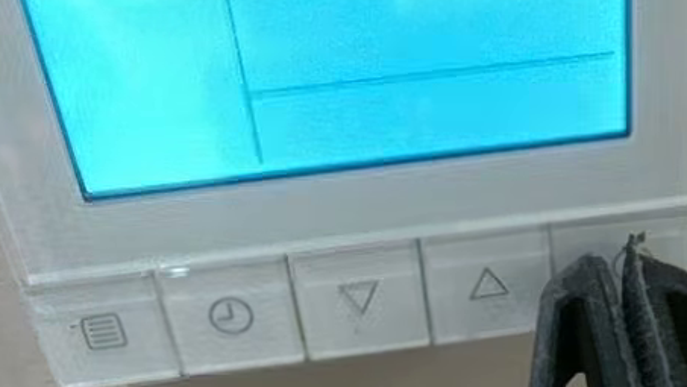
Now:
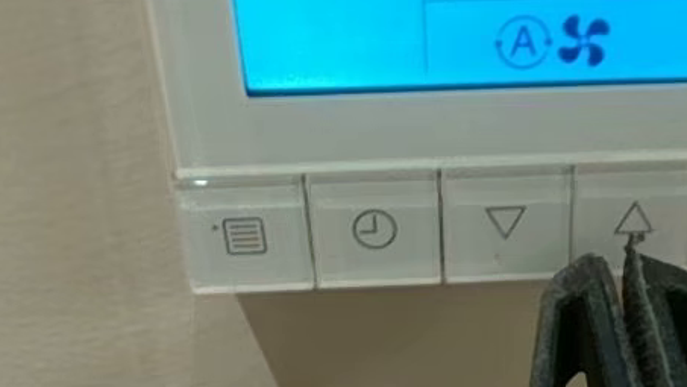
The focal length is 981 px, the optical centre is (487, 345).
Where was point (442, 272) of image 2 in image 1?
[304, 349]
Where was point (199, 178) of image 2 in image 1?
[49, 282]
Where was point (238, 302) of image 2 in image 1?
[124, 383]
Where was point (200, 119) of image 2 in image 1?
[43, 226]
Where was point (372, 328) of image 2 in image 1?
out of view
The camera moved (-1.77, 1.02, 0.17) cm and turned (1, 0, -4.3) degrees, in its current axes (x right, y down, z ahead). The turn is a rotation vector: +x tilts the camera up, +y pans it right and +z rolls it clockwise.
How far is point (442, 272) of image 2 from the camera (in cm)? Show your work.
Match in image 1: (304, 349)
Lens distortion: small
With the camera's turn undone = (304, 349) rotated by (-1, 0, 4.3) degrees = (304, 352)
Parallax in x = 304 - 442 = -138 px
Pixels from centre = 304 - 487 = -183 px
Depth = (focal length * move right - pixels from centre * move ahead) / parallax = (981 * (-1.77) - (-183) * 0.17) / (-138) = (-1736.37 - (-31.11)) / (-138) = -1705.26 / (-138) = 12.4 cm
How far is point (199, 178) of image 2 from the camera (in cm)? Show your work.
Match in image 1: (49, 282)
Lens distortion: small
With the camera's turn undone = (49, 282) rotated by (-1, 0, 4.3) degrees = (55, 267)
Parallax in x = 55 - 199 = -144 px
Pixels from centre = 55 - 487 = -432 px
Depth = (focal length * move right - pixels from centre * move ahead) / parallax = (981 * (-1.77) - (-432) * 0.17) / (-144) = (-1736.37 - (-73.44)) / (-144) = -1662.93 / (-144) = 11.5 cm
